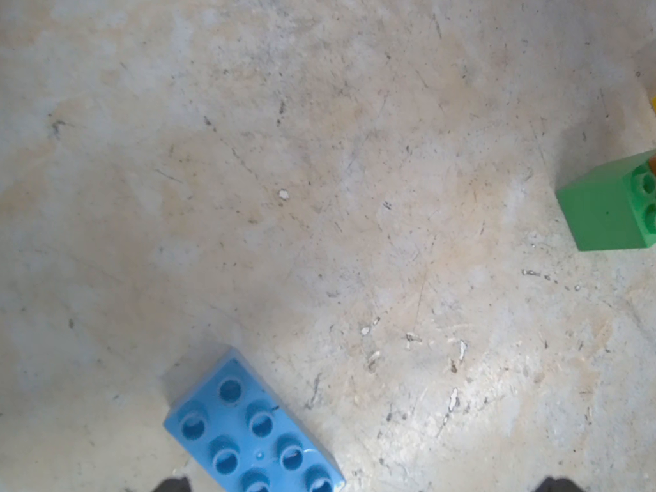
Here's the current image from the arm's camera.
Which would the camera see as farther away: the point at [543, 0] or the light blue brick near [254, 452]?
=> the point at [543, 0]
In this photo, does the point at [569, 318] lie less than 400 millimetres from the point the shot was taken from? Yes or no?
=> yes
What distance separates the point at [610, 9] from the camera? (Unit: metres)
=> 0.215 metres
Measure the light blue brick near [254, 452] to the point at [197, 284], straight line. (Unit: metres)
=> 0.061 metres
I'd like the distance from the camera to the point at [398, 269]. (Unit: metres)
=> 0.185 metres
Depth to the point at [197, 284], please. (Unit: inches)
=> 6.6 inches
